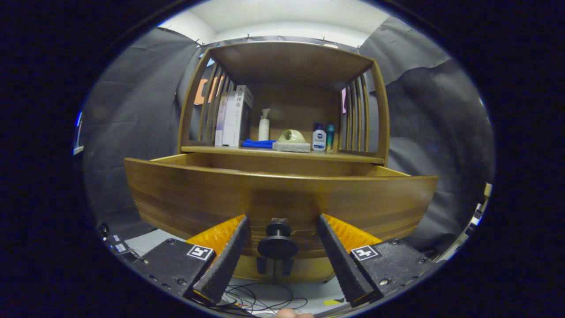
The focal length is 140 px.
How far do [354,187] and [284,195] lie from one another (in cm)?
7.7

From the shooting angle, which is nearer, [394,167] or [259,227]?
[259,227]

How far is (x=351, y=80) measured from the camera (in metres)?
0.468

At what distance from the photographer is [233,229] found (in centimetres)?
11.3

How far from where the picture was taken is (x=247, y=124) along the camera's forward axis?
1.862ft

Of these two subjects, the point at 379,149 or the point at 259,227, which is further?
the point at 379,149

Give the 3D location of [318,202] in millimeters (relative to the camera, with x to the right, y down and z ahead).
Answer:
(34, 45, 146)

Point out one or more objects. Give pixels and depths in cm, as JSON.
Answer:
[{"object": "drawer", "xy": [282, 199], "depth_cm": 14.4}, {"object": "dark round knob", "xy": [277, 242], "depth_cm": 10.8}, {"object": "slim teal bottle", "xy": [330, 137], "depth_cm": 62.9}, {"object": "grey block", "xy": [291, 147], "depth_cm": 31.2}, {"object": "blue cloth", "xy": [258, 143], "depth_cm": 50.0}, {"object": "white spray bottle", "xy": [263, 124], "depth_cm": 58.4}]

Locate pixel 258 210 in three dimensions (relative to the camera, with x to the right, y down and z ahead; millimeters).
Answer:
(-30, 55, 145)

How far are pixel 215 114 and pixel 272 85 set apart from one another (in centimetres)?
33.1

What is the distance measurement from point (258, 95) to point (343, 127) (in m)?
0.438

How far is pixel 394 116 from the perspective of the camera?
785mm

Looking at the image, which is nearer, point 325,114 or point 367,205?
point 367,205

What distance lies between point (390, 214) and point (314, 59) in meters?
0.552

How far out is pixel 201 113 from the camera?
378 millimetres

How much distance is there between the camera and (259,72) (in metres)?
0.485

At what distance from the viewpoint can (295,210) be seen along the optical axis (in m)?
0.147

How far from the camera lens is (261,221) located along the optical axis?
0.148m
